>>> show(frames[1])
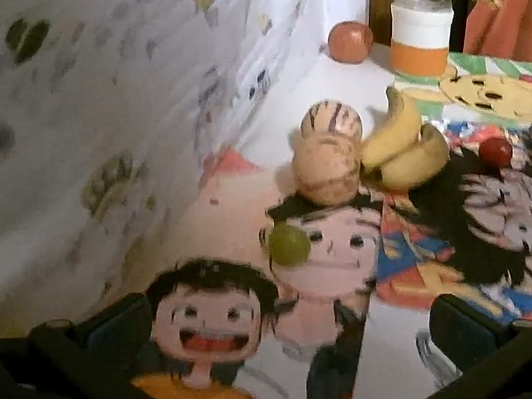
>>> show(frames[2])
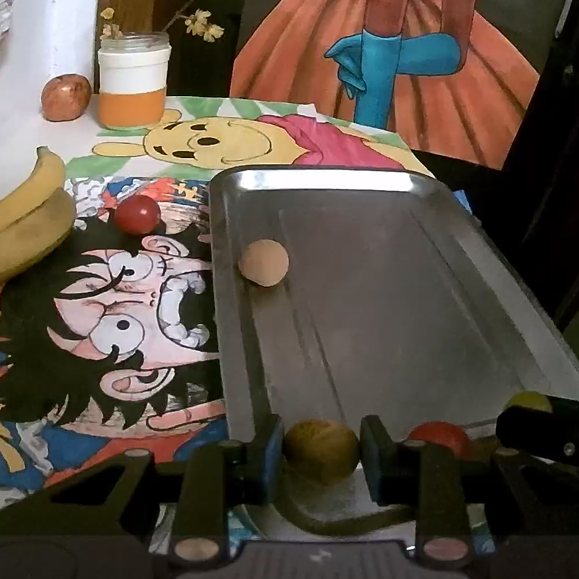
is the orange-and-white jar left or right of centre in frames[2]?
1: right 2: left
2
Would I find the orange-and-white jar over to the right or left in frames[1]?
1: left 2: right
2
